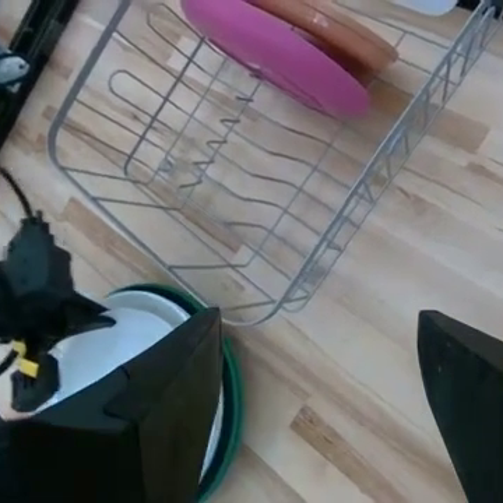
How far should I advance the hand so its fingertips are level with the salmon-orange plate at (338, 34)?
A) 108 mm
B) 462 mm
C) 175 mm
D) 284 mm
D
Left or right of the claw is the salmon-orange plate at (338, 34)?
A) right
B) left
A
